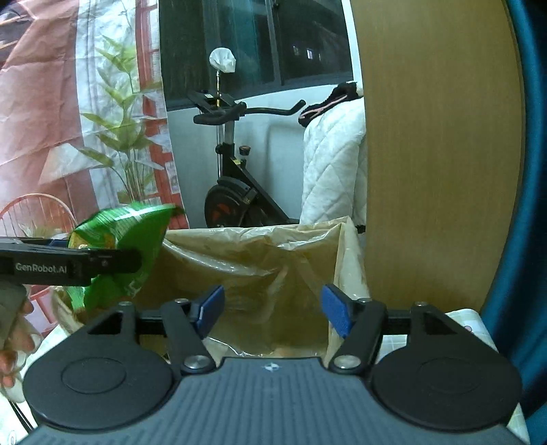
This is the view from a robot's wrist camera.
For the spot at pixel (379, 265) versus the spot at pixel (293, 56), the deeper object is the spot at pixel (293, 56).
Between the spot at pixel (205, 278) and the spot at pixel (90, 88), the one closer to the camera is the spot at pixel (205, 278).
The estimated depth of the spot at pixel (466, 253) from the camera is 39.1 centimeters.
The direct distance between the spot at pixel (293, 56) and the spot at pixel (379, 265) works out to 126.8 centimeters.
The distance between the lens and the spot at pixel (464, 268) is 40.1 centimeters.
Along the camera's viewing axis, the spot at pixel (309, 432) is 3.4 centimeters out.
